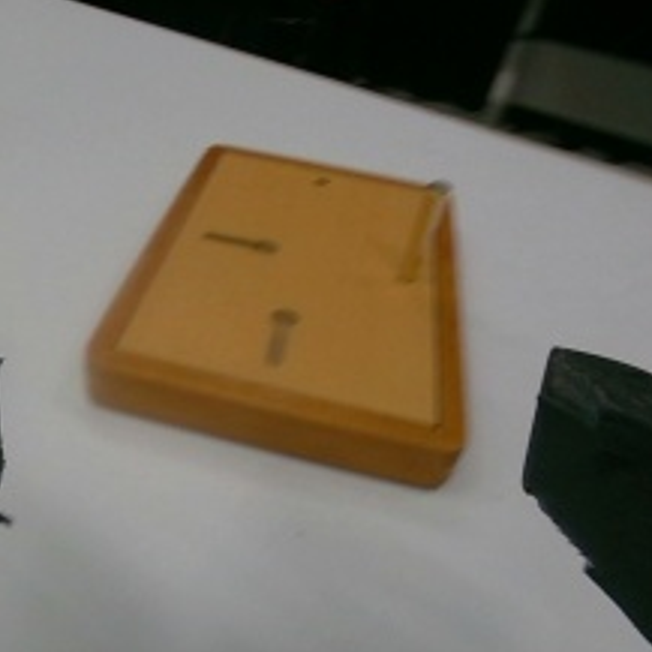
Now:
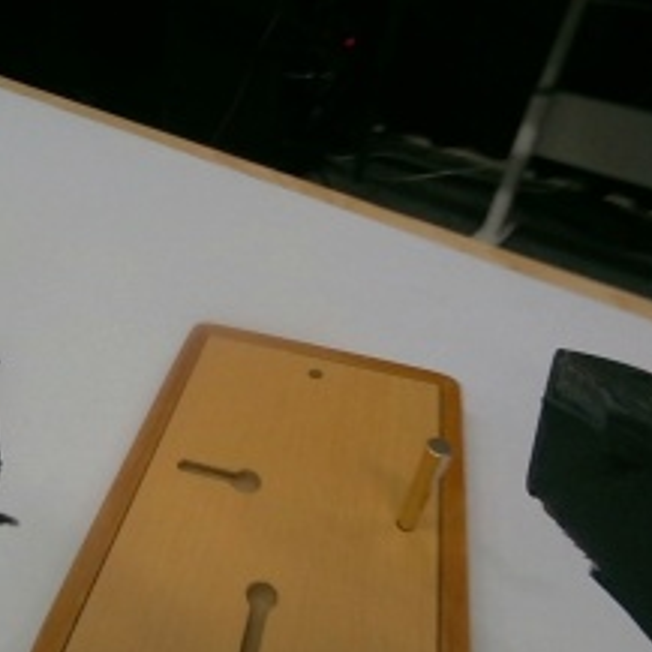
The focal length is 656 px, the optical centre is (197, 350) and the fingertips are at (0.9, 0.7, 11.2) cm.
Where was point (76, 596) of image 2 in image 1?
[122, 314]
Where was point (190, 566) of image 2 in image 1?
[220, 299]
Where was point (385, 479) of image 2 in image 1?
[386, 250]
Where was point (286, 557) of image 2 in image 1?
[302, 296]
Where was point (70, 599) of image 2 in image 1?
[117, 316]
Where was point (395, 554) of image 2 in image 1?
[396, 297]
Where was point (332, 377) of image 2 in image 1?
[336, 183]
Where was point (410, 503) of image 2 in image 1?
[407, 263]
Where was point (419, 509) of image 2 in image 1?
[415, 268]
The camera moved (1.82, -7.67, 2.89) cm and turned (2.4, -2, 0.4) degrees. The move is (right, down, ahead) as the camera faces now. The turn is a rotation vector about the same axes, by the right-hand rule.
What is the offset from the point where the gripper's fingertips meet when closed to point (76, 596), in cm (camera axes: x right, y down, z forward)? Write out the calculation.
Same point in image 1: (122, 314)
Lens distortion: small
Corrected for the turn = (122, 314) rotated by (-2.4, 2, -0.4) degrees = (145, 342)
Shift in y = 342 - 596 = -254 px
Pixels from centre = 342 - 350 = -8 px
Depth = (focal length × move down - pixels from centre × move ahead) / shift = (656 × (-7.67) - (-8) × 2.89) / (-254) = (-5031.52 - (-23.12)) / (-254) = -5008.4 / (-254) = 19.7 cm
Right of the camera = (x - centre x) × depth / focal length = (76 - 197) × 19.7 / 656 = -3.6 cm
Down from the camera = (y - centre y) × depth / focal length = (596 - 350) × 19.7 / 656 = 7.4 cm
From the fingertips = (right, down, depth) - fingertips = (-3.6, 7.4, 19.7) - (0.9, 0.7, 11.2) = (-4.5, 6.7, 8.5) cm
Would the fingertips close on that exact spot? no
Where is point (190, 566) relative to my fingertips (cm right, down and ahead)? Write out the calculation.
Same point in image 1: (220, 299)
Lens distortion: small
Corrected for the turn = (220, 299) rotated by (-2.4, 2, -0.4) degrees = (243, 326)
Shift in y = 326 - 566 = -240 px
Pixels from centre = 326 - 350 = -24 px
Depth = (focal length × move down - pixels from centre × move ahead) / shift = (656 × (-7.67) - (-24) × 2.89) / (-240) = (-5031.52 - (-69.36)) / (-240) = -4962.16 / (-240) = 20.7 cm
Right of the camera = (x - centre x) × depth / focal length = (190 - 197) × 20.7 / 656 = -0.2 cm
Down from the camera = (y - centre y) × depth / focal length = (566 - 350) × 20.7 / 656 = 6.8 cm
From the fingertips = (right, down, depth) - fingertips = (-0.2, 6.8, 20.7) - (0.9, 0.7, 11.2) = (-1.1, 6.1, 9.5) cm
Would the fingertips close on that exact spot? no
